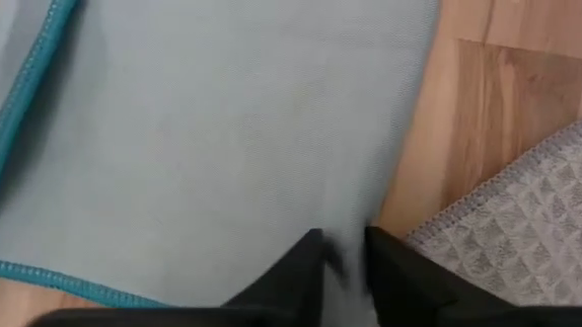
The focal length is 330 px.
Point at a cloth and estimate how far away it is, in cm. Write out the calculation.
Position in the image: (218, 119)
Edge pixels: (35, 101), (386, 180)
Apparent size = sqrt((386 - 35)^2 + (180 - 101)^2) = 360 px
Actual size: about 12.0 cm
Distance from the camera = focal length * actual size / apparent size = 330 * 12.0 / 360 = 11.0 cm
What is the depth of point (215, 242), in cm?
11.0
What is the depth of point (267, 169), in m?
0.11
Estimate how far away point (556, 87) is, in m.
0.10
